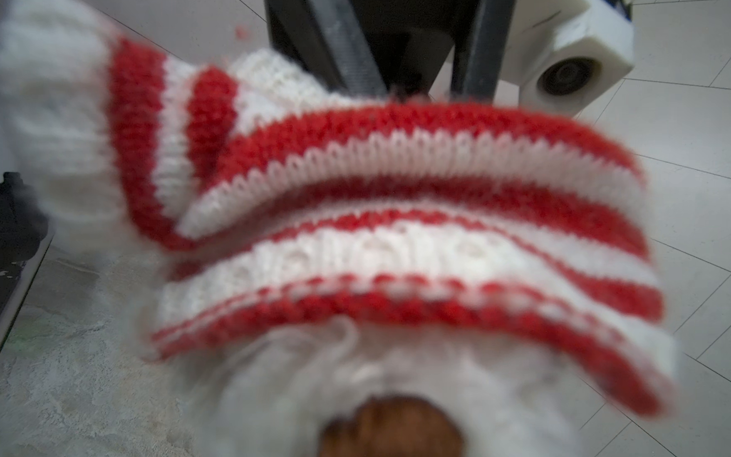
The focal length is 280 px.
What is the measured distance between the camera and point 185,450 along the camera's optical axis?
261 mm

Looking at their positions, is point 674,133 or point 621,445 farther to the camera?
point 674,133

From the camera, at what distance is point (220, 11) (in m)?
0.53

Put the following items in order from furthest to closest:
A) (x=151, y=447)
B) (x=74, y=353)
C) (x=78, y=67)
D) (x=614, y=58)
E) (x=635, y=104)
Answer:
(x=635, y=104)
(x=74, y=353)
(x=151, y=447)
(x=614, y=58)
(x=78, y=67)

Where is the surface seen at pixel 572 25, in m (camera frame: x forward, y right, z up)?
(0.113, 0.077, 0.070)

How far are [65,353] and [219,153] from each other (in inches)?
15.64

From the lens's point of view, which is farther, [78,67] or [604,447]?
[604,447]

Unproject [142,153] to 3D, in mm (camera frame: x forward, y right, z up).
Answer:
(53, -42, 13)

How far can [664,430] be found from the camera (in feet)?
1.42

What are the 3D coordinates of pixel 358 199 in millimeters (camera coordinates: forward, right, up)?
(53, -2, 5)

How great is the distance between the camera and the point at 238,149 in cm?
5.4

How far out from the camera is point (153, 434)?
26.0 centimetres

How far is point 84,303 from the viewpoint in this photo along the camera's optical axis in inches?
13.67

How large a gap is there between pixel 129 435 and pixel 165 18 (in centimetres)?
57.1

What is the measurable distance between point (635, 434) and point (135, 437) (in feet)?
2.37

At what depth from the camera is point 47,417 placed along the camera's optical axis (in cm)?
23.1

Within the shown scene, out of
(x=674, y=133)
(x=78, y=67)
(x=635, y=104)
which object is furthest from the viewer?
(x=635, y=104)

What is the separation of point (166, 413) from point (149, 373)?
0.181 feet

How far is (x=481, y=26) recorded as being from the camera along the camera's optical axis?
0.264ft

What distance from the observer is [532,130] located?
50 mm

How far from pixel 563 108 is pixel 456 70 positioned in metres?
0.08

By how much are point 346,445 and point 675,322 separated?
2.215ft

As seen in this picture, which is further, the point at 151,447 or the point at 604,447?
the point at 604,447
